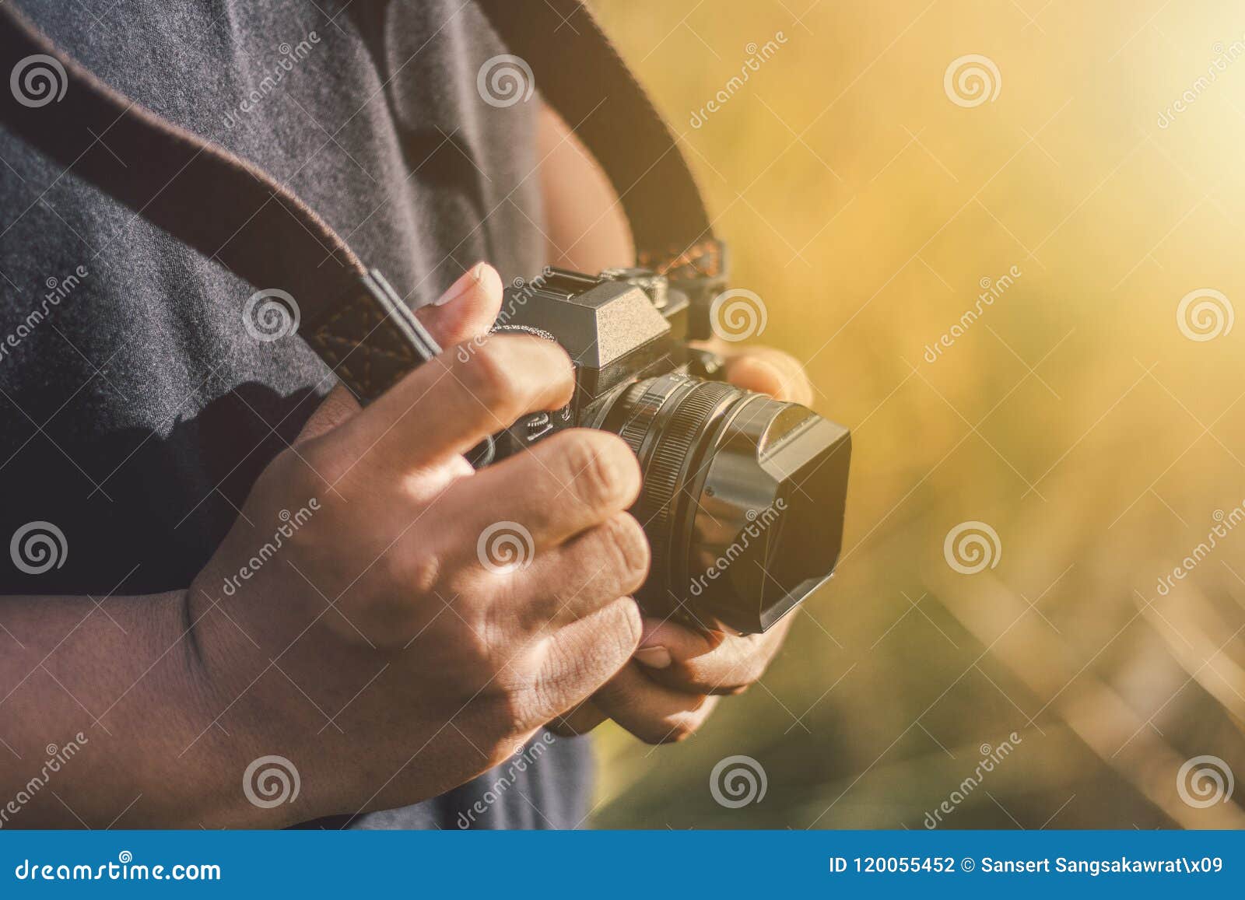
<question>The camera — depth? Answer in m. Just the number.</question>
<answer>0.310</answer>
<question>Measure how far the camera located at <691, 448> and the focus ring located at <675, 462> are from each other. Answer in m. Just the number.</question>
<answer>0.005</answer>
